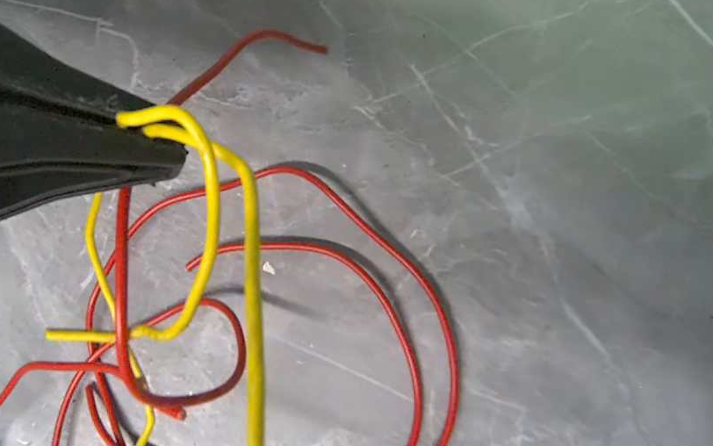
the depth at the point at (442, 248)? around 0.250 m
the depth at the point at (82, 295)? around 0.264 m
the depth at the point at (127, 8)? around 0.281 m
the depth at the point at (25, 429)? around 0.260 m
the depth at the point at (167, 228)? around 0.263 m
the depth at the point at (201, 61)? around 0.272 m
